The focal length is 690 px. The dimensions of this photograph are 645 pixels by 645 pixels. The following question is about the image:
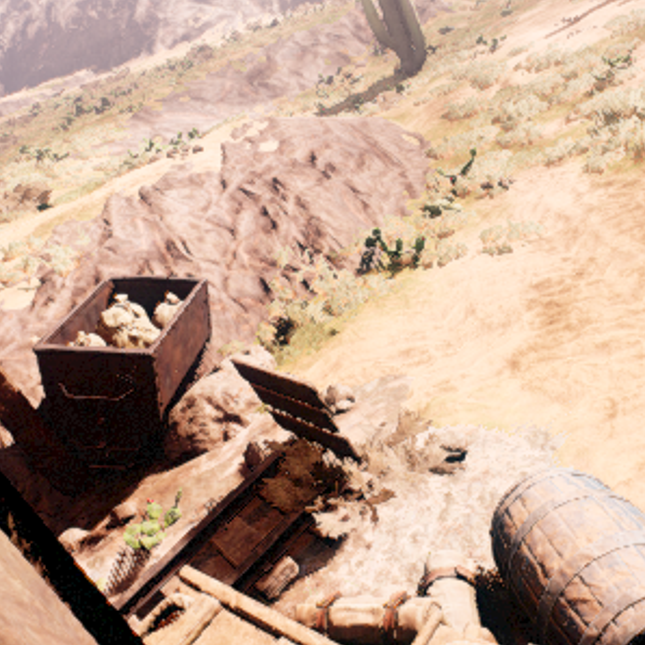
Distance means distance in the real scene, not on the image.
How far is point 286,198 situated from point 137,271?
89.6 inches

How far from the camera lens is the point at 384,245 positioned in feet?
28.4

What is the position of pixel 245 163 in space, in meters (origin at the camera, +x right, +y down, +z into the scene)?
(-1.08, -2.35, 10.03)

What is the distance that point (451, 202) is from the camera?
9249 millimetres

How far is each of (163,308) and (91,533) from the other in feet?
6.87

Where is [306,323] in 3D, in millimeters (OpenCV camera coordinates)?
(-148, -24, 7706)

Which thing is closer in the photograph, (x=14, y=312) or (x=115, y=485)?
(x=115, y=485)

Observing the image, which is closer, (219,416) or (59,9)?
(219,416)

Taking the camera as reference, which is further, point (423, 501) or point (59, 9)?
point (59, 9)

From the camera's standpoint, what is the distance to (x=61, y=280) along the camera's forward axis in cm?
825

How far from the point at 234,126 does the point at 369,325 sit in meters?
5.51

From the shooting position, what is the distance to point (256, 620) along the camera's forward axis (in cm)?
226

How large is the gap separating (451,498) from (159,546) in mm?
2285

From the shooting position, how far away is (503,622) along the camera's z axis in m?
3.29

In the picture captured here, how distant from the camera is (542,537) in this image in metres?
2.89

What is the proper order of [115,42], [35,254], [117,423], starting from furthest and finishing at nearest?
[115,42] > [35,254] > [117,423]

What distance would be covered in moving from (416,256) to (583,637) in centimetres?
624

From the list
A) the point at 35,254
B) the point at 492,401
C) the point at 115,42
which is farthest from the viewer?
the point at 115,42

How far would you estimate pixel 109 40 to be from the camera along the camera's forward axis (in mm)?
51410

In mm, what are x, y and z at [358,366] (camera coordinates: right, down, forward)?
(366, 391, 6643)

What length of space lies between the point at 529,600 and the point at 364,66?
82.8 feet

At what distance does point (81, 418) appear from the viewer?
6332 mm

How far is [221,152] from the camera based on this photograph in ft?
34.1
